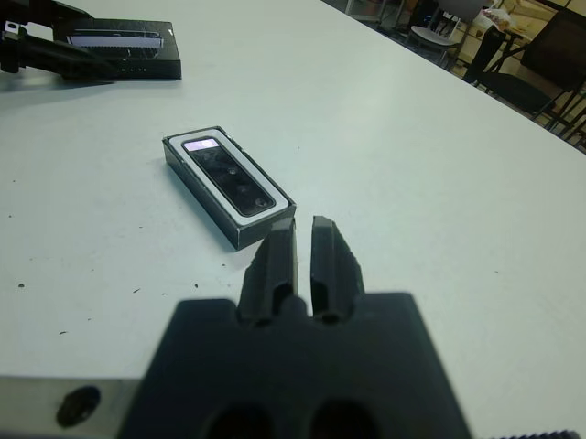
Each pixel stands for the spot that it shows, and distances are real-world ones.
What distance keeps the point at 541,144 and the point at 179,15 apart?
61.3 cm

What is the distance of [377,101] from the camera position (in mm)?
380

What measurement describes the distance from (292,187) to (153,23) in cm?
26.1

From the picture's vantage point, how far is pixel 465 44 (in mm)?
2407

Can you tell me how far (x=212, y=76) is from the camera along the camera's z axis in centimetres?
32.6

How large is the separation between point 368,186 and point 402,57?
1.446 feet

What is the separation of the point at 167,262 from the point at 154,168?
0.09 meters

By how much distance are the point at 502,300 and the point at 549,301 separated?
49 millimetres

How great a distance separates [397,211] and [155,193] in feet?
0.65

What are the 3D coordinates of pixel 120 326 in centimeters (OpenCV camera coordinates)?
(-9.3, 4.7, 13.9)

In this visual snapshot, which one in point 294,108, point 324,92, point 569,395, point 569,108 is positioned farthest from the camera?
point 569,108

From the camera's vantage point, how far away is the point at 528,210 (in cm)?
29.0

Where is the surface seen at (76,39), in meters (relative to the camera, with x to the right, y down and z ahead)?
(-0.220, -0.191, 0.255)

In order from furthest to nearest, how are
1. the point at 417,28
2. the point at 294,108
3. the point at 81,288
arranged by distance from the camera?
1. the point at 417,28
2. the point at 294,108
3. the point at 81,288

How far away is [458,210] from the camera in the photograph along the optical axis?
0.26m

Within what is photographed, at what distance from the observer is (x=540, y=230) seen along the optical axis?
0.892 ft

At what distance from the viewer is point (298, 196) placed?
229 millimetres

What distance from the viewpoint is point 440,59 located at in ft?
7.90

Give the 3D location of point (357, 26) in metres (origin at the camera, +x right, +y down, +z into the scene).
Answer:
(0.125, -0.471, 0.612)

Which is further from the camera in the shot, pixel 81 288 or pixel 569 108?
pixel 569 108

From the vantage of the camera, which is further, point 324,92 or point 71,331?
point 324,92

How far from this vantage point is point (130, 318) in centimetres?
14.2

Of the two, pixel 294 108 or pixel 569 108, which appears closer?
pixel 294 108
